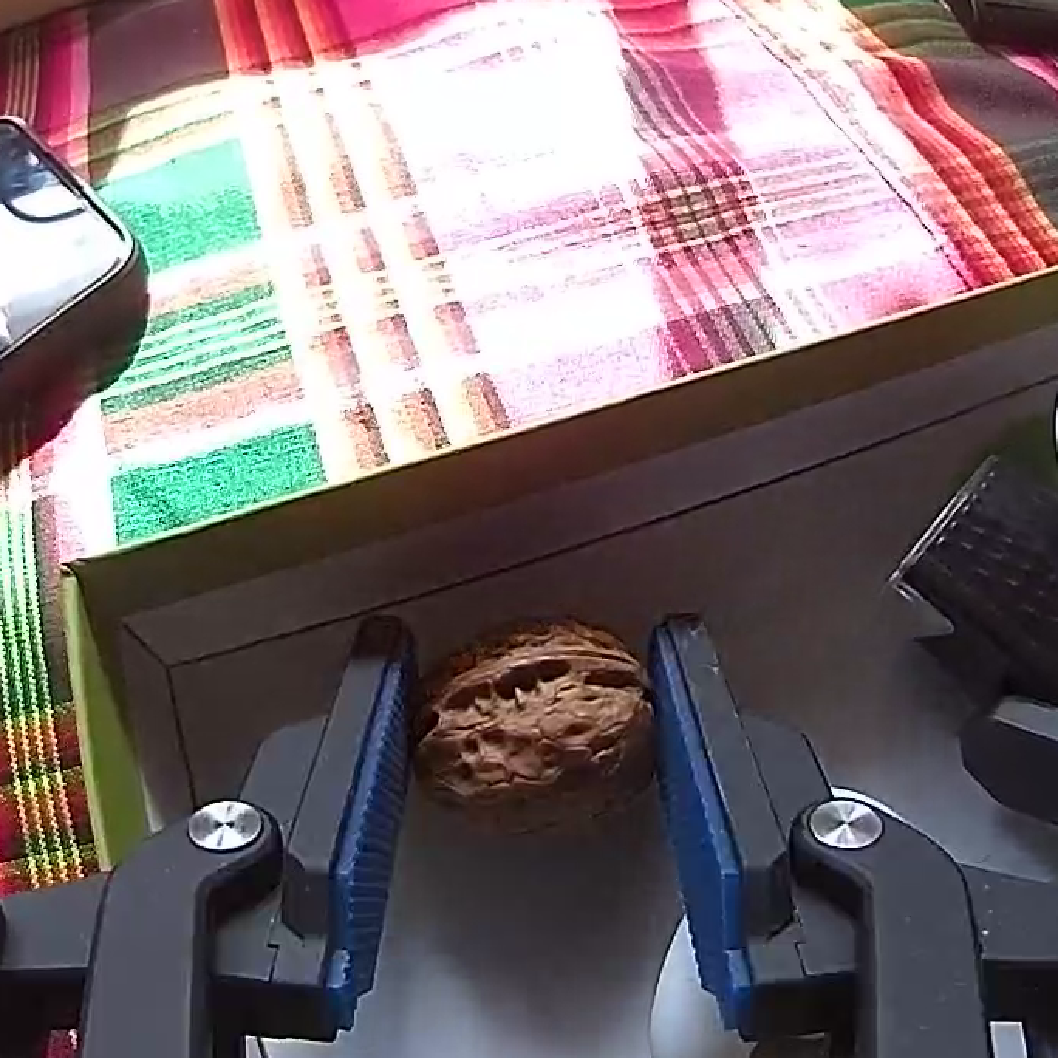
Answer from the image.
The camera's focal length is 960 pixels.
How much jaw opening does the walnut require? No need to be exact.
Answer:
28 millimetres
How far is the walnut from me, looking through this camera? No need to be exact.
Answer:
101 millimetres
